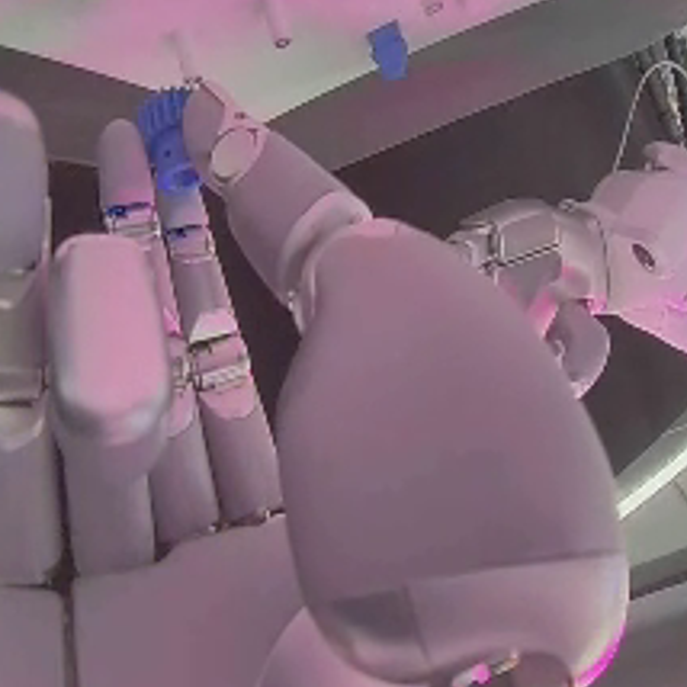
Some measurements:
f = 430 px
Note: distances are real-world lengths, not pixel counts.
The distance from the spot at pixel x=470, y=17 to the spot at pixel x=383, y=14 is 76 millimeters.
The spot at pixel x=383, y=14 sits 208 millimeters from the camera.
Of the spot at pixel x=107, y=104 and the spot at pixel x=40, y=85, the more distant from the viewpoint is the spot at pixel x=107, y=104.
